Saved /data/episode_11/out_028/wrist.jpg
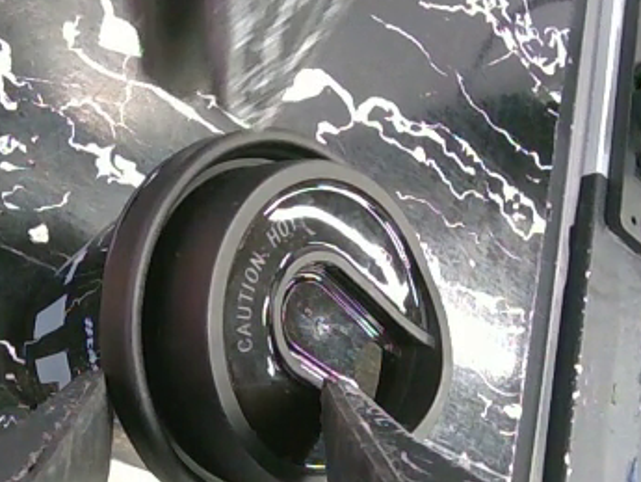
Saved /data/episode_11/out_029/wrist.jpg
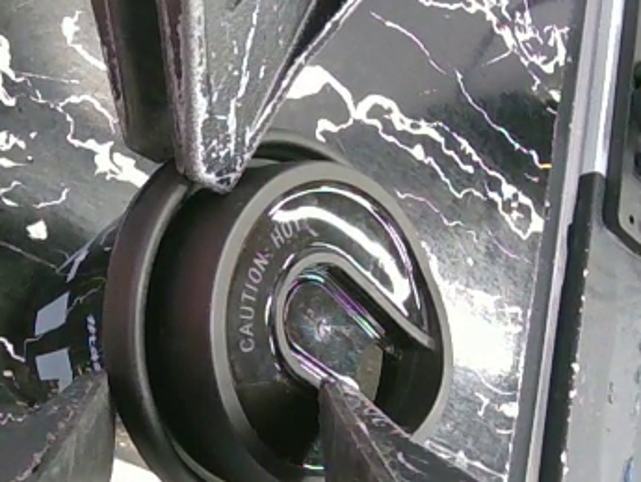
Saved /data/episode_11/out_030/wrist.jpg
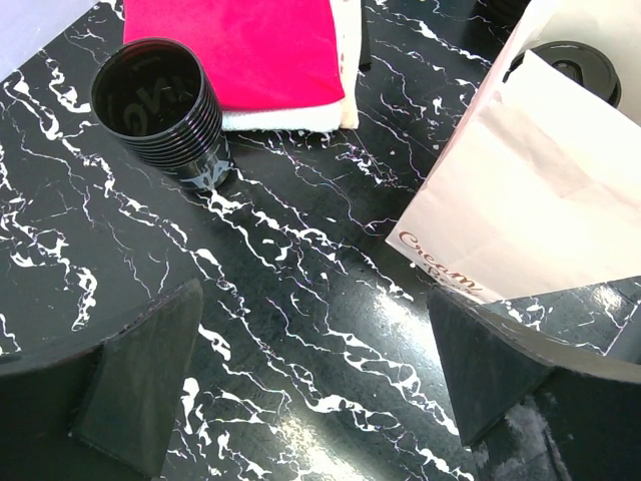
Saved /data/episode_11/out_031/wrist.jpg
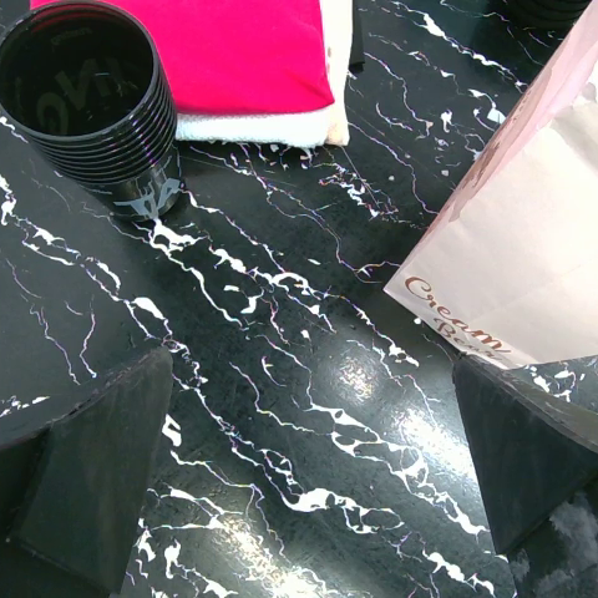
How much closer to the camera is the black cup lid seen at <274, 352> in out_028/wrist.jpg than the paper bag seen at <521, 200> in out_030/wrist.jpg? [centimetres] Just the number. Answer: 5.6
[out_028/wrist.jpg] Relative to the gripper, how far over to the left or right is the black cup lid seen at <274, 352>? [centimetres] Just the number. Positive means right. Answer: 1.1
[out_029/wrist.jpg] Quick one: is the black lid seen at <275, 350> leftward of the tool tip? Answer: no
